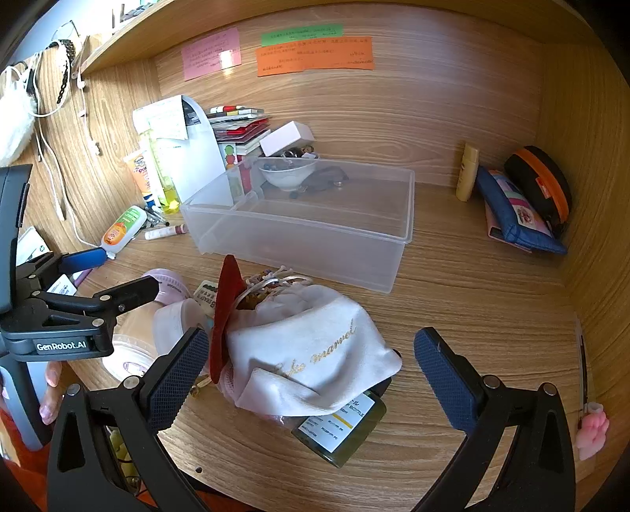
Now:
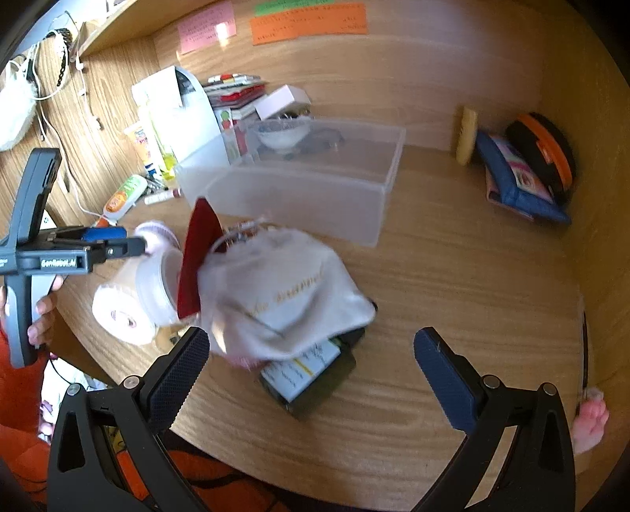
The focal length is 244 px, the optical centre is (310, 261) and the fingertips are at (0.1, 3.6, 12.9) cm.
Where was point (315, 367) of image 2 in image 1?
[353, 420]
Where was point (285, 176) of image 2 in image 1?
[298, 225]
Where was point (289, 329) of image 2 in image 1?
[325, 385]
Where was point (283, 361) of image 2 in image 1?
[322, 416]
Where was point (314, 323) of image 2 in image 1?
[351, 381]
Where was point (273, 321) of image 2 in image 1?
[309, 380]
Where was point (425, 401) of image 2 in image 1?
[445, 435]
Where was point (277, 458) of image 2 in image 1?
[314, 501]
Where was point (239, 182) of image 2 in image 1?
[249, 226]
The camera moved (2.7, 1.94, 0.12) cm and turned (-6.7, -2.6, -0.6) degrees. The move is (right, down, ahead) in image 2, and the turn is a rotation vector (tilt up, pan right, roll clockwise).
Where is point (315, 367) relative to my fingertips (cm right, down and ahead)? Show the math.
In image 1: (353, 420)
Lens distortion: too large to triangulate
Depth ≈ 12.6 cm
Right of the camera ≈ 0.2 cm
Down from the camera ≈ 5.9 cm
Offset = (right, down, depth) - fingertips = (0.2, 5.9, 12.6) - (0.1, 3.6, 12.9) = (0.1, 2.3, -0.3) cm
Would closing now pinch that exact spot? no
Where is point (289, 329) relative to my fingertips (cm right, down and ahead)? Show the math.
In image 1: (325, 385)
Lens distortion: small
With the camera's turn undone = (325, 385) rotated by (6.7, 2.6, 0.6) degrees = (334, 352)
Shift in x = 334 - 289 = 45 px
Pixels from centre = 334 - 310 = 24 px
Depth = (focal length · move right - pixels from centre · move ahead) / shift = (244 · 2.7 - 24 · 0.12) / 45 = (658.8 - 2.88) / 45 = 655.92 / 45 = 14.6 cm
Right of the camera = (x - centre x) · depth / focal length = (289 - 310) · 14.6 / 244 = -1.3 cm
Down from the camera = (y - centre y) · depth / focal length = (329 - 261) · 14.6 / 244 = 4.1 cm
Offset = (right, down, depth) - fingertips = (-1.3, 4.1, 14.6) - (0.1, 3.6, 12.9) = (-1.4, 0.5, 1.7) cm
Would closing now pinch that exact spot? maybe
